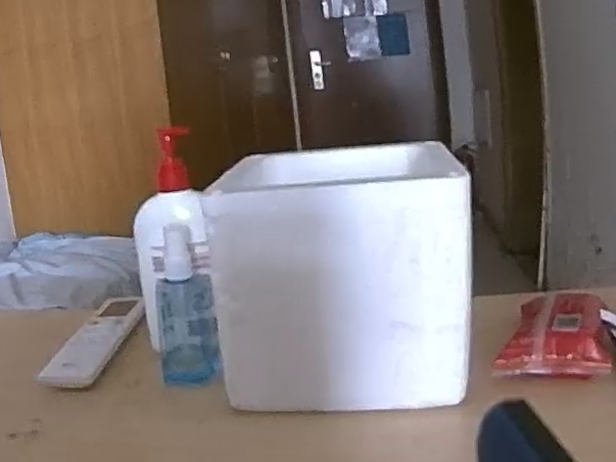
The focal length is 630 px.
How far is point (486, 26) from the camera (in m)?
3.014
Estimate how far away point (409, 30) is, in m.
3.792
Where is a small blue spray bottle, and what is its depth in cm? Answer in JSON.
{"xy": [187, 319], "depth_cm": 48.2}
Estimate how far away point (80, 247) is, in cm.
182.5
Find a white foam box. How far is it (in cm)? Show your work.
Pixel: (345, 278)
Edge pixels: (212, 291), (471, 271)
Apparent size = √((471 - 212)² + (291 - 271)²) = 260 px
True size ≈ 16.8 cm
Depth = focal length × true size / apparent size = 630 × 16.8 / 260 = 40.7 cm
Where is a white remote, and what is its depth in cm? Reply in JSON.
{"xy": [92, 341], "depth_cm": 55.2}
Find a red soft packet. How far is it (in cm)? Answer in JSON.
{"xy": [555, 339], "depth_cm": 39.7}
